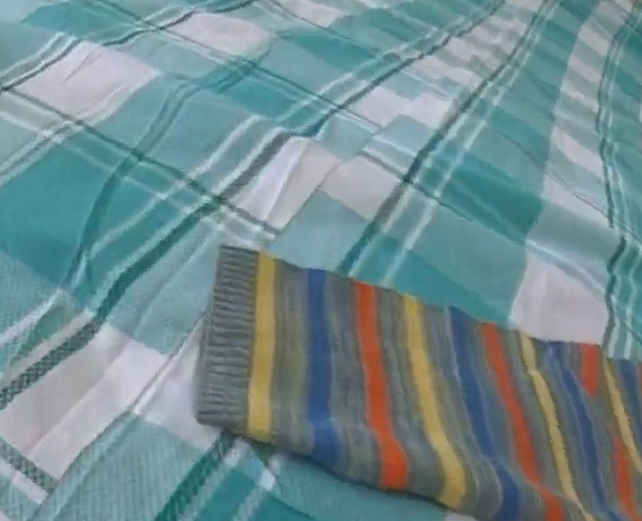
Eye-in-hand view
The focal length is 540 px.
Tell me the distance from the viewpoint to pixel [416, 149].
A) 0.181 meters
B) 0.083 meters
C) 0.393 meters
C) 0.393 meters
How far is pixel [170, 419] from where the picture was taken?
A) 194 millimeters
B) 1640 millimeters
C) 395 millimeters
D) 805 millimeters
A) 194 millimeters
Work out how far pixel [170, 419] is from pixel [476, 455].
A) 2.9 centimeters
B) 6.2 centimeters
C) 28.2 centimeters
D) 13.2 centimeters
D) 13.2 centimeters
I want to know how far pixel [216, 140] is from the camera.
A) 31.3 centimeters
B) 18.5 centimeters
A) 31.3 centimeters
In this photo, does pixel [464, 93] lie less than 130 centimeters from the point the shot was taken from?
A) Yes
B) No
A) Yes
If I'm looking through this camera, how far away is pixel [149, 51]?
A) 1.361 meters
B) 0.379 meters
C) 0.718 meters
B) 0.379 meters
